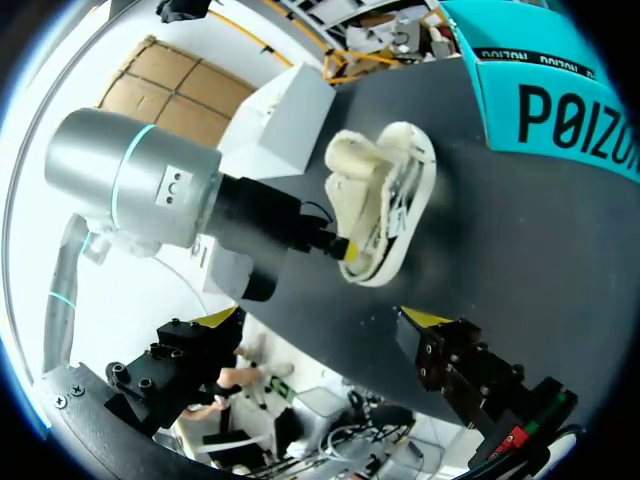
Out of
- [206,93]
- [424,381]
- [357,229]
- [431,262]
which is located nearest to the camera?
[424,381]

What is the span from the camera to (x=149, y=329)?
116.3 cm

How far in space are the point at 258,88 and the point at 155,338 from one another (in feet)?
7.410

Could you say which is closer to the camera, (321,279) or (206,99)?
(321,279)

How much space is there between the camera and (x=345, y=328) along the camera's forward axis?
1.012 feet

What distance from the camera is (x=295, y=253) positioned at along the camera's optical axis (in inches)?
16.89

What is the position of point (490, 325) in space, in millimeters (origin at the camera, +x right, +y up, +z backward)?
(203, -105, -175)

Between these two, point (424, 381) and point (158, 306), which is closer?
point (424, 381)

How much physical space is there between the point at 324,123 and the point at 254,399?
2003 mm

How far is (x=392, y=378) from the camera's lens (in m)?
0.234

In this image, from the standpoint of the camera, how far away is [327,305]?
1.124 feet

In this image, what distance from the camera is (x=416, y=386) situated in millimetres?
208

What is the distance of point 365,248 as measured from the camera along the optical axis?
293 mm

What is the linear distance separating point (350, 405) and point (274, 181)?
107.2 cm

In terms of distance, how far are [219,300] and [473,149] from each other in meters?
1.886

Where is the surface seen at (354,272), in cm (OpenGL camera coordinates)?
(4.6, -4.8, -28.4)

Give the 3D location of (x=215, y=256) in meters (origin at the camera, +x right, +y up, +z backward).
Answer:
(-0.392, -0.071, -0.722)

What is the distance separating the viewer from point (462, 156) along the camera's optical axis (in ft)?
0.820

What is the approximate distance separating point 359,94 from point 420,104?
0.623 feet

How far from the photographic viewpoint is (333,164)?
0.260 m

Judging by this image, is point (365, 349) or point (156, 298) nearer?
point (365, 349)

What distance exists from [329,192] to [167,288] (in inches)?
64.11

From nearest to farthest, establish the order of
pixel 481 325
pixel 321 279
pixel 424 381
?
pixel 424 381
pixel 481 325
pixel 321 279
